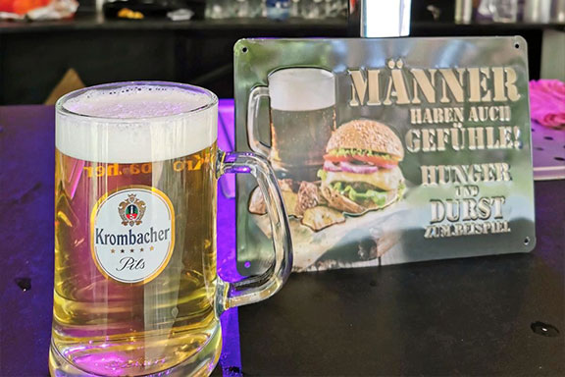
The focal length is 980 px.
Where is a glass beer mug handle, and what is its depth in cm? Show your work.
Location: (277, 226)
Endpoints: (257, 155), (261, 298)
Size in pixels = √((261 − 257)² + (298 − 155)²) = 143 px
Physical size ≈ 8.2 cm
Depth = focal length × physical size ÷ size in pixels = 980 × 8.2 ÷ 143 = 56.2 cm
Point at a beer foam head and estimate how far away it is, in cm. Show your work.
Location: (136, 122)
Endpoints: (56, 128), (217, 116)
Size in pixels = √((217 − 56)² + (128 − 116)²) = 161 px
Physical size ≈ 8.6 cm
Depth = focal length × physical size ÷ size in pixels = 980 × 8.6 ÷ 161 = 52.3 cm
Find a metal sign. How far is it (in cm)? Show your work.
Location: (387, 149)
Endpoints: (237, 146), (529, 152)
Size in pixels = √((529 − 237)² + (152 − 146)²) = 292 px
Physical size ≈ 19.5 cm
Depth = focal length × physical size ÷ size in pixels = 980 × 19.5 ÷ 292 = 65.4 cm
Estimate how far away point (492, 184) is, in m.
0.67
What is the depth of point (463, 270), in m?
0.66
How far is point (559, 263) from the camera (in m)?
0.66
